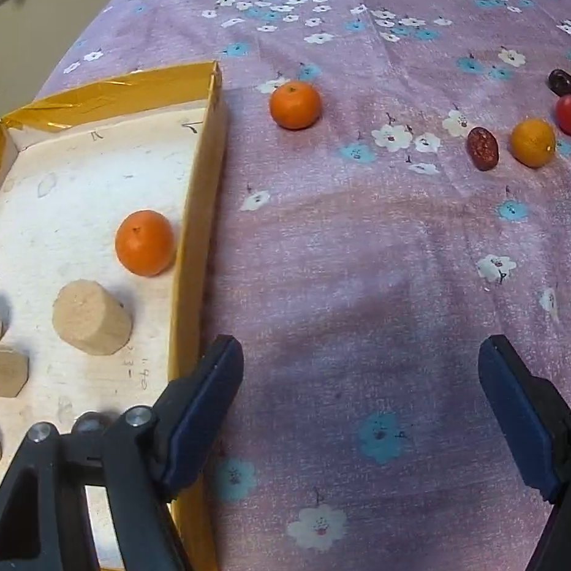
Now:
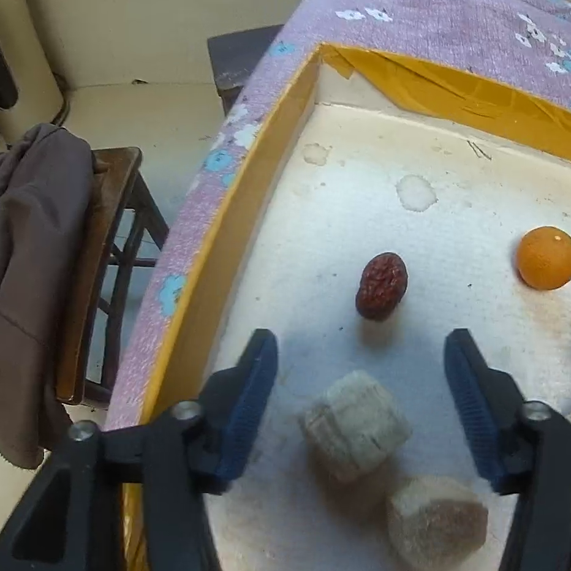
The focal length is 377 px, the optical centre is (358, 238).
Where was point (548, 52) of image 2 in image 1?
[233, 11]
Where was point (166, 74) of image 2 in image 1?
hidden
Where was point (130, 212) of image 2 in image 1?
hidden
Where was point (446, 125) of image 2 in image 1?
[79, 129]
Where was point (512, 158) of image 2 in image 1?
[121, 128]
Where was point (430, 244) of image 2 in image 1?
[43, 214]
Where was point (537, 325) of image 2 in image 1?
[91, 244]
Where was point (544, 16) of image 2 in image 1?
out of view
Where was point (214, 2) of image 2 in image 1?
hidden
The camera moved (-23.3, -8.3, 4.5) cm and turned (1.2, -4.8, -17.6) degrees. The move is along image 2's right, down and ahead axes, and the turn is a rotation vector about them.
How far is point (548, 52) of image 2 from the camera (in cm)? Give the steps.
In image 1: (233, 11)
Lens distortion: too large to triangulate
Depth ≈ 33.3 cm
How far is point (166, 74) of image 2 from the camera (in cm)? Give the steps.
In image 1: hidden, so can't triangulate
Depth ≈ 136.7 cm
